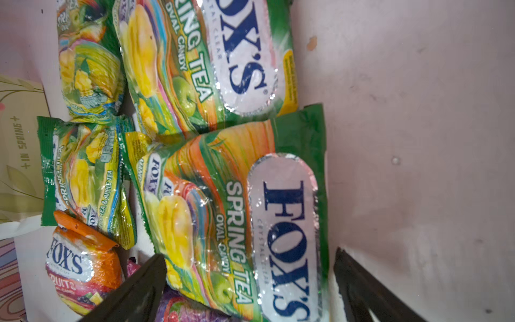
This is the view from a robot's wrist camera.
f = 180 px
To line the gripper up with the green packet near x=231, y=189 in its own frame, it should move 7 mm to the left and 29 mm up.
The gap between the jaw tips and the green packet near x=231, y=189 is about 37 mm.
